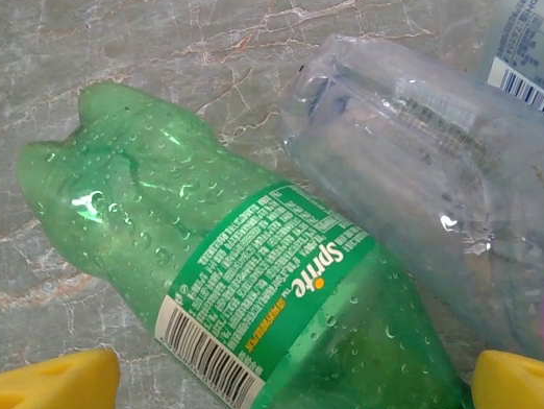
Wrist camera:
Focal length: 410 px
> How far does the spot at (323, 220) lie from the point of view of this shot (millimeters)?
100
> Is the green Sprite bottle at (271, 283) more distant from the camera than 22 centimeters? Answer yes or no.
No
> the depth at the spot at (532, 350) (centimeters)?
8.3
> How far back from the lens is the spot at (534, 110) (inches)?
3.9
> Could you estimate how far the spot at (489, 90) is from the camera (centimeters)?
10.2
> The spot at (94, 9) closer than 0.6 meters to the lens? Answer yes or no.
Yes
